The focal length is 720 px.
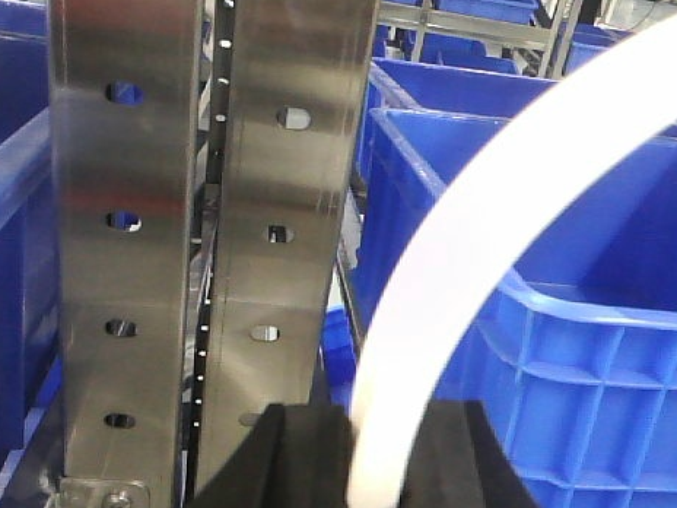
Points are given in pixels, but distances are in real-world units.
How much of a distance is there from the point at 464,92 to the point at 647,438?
0.881 m

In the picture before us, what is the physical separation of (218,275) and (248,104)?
0.230 ft

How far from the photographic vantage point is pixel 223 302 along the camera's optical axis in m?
0.291

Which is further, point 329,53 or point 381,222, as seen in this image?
point 381,222

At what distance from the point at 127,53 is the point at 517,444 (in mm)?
211

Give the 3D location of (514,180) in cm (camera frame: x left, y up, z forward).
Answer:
(-2.3, 1.0, 9.5)

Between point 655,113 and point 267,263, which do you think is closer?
point 655,113

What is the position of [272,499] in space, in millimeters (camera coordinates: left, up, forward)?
(8, -31, 91)

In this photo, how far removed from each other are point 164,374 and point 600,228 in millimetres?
521

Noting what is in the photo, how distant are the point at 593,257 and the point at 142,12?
0.577 metres

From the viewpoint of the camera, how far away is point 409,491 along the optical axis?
0.295 ft

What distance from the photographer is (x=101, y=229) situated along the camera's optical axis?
0.269 m

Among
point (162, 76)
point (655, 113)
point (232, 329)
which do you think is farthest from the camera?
point (232, 329)

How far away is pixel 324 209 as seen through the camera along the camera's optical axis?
0.279 meters

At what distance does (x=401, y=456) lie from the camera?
9.6 cm

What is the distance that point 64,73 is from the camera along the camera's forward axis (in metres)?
0.241

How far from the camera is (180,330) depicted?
11.49 inches

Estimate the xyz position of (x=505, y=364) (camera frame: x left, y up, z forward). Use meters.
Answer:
(-0.068, -0.045, 0.294)

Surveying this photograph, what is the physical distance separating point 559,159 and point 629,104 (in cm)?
1.1

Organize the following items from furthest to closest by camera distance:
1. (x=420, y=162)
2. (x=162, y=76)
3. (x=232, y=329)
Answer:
(x=420, y=162) → (x=232, y=329) → (x=162, y=76)

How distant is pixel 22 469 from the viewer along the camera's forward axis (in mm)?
354

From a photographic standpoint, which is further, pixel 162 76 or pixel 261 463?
pixel 162 76

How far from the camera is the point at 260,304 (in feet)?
0.963
